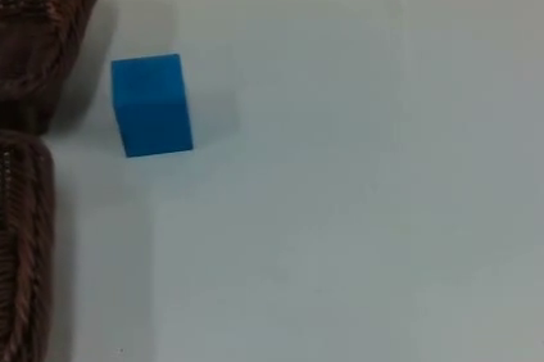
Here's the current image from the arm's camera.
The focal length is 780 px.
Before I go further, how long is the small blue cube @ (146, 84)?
6.8 cm

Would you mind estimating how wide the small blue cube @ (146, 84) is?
4.7 cm

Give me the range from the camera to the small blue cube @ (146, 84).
54.0 cm

